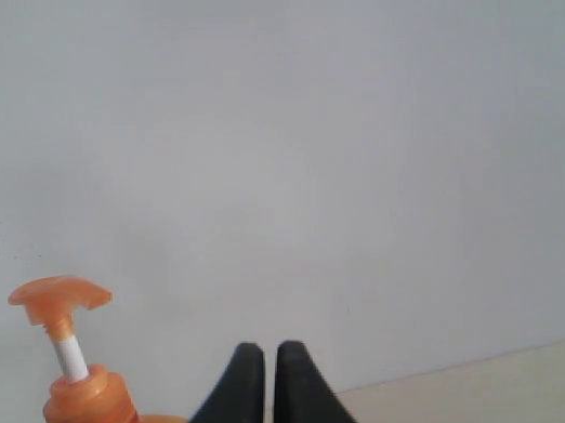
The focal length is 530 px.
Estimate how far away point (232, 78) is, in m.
0.547
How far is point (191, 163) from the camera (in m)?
0.574
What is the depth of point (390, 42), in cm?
52.8
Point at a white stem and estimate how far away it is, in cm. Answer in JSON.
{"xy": [69, 352], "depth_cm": 22.5}
